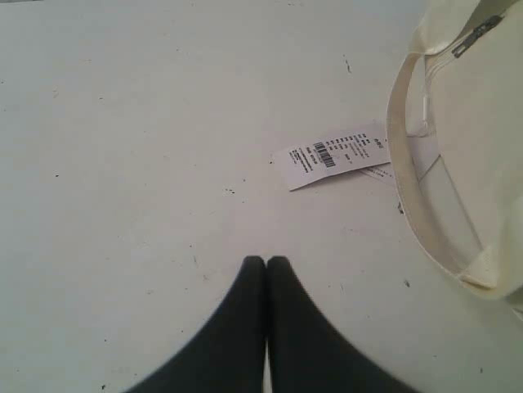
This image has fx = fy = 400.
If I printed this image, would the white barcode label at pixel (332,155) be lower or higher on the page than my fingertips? higher
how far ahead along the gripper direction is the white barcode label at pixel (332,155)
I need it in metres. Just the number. 0.236
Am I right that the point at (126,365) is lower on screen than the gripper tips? yes
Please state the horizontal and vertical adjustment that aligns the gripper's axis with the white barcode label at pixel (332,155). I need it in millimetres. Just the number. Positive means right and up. +61, -33
